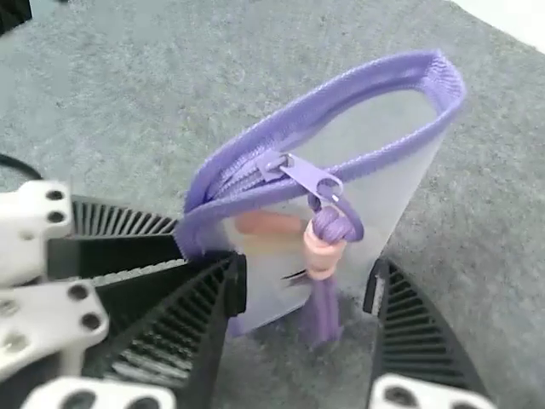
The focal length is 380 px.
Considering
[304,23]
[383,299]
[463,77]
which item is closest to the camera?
[383,299]

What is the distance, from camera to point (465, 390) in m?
0.078

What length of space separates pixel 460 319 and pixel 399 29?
33.2cm

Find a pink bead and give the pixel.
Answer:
(318,246)

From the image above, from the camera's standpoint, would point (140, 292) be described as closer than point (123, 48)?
Yes

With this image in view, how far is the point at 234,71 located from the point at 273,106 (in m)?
0.072

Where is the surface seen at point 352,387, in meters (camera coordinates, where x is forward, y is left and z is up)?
(0.286, -0.053, -0.135)

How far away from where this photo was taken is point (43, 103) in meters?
0.442

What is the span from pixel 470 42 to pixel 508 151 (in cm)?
14.9

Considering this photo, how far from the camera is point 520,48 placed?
426mm

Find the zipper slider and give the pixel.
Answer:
(301, 177)

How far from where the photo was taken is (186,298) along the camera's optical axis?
0.338 feet

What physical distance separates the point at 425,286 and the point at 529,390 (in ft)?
0.324

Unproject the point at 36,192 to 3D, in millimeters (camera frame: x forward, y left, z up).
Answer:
(135, 85, 4)

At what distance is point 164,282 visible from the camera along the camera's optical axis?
0.478ft

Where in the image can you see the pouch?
(374, 170)

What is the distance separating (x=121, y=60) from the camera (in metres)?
0.464

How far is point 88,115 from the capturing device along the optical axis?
428 mm

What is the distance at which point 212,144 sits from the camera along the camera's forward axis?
397mm

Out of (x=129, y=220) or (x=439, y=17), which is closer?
(x=129, y=220)
